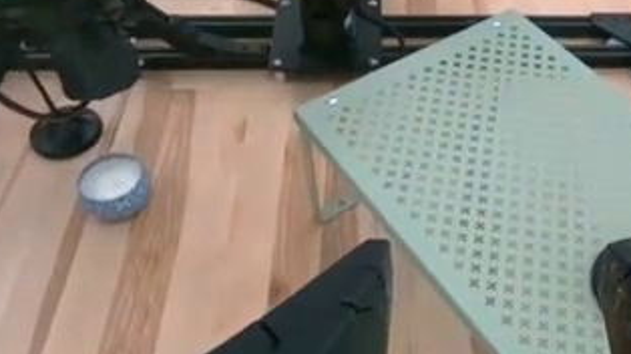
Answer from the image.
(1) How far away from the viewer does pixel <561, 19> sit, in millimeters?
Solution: 772
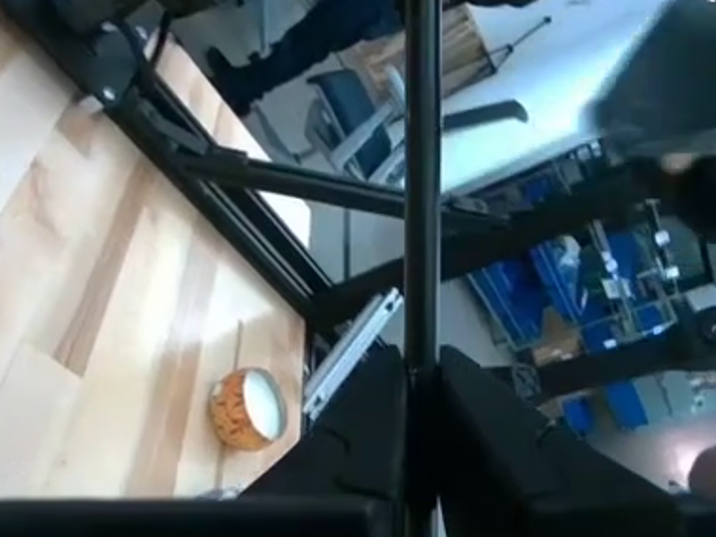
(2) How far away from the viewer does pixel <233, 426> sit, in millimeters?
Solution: 444
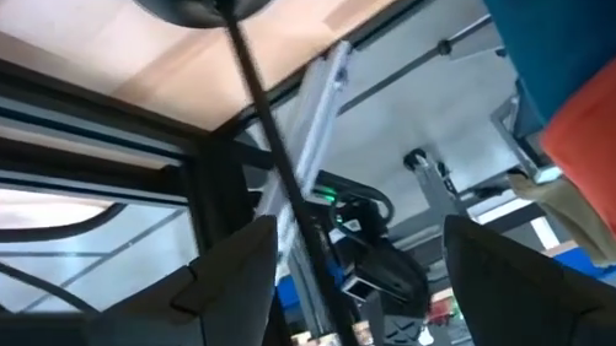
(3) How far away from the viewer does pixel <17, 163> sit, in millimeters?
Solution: 189
